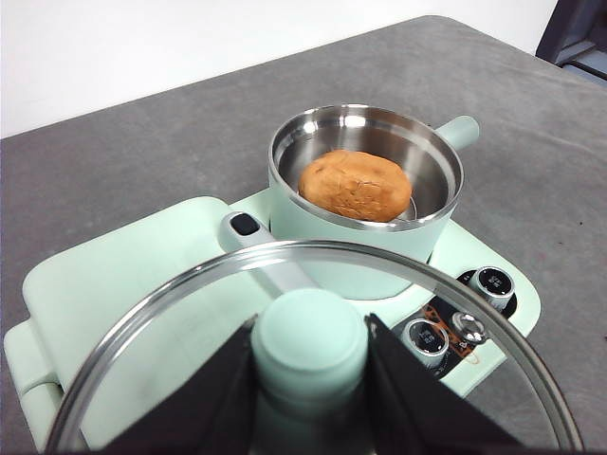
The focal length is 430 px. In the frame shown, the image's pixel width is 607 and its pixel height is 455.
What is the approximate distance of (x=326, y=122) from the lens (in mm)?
398

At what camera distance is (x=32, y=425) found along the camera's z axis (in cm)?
25.9

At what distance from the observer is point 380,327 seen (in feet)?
0.360

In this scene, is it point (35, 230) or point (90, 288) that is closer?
point (90, 288)

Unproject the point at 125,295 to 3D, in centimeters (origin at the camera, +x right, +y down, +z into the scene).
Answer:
(-13.2, 4.8, 30.8)

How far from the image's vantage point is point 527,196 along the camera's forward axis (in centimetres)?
55.0

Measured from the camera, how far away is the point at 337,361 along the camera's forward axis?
0.333 ft

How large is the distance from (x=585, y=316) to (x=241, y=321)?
34.8 centimetres

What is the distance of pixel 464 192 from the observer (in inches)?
21.48

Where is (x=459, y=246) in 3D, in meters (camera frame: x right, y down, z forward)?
(0.138, 0.018, 0.399)

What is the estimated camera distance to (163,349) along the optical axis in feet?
0.921

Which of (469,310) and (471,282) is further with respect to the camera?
(471,282)

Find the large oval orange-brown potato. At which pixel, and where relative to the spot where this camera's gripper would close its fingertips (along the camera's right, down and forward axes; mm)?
(356, 185), offset (35, -63, 213)

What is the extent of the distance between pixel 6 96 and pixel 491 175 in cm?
62.3

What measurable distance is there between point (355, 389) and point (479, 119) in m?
0.648

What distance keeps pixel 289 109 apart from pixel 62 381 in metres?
0.483

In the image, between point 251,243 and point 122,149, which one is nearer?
point 251,243

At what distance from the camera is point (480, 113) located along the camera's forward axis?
2.232ft
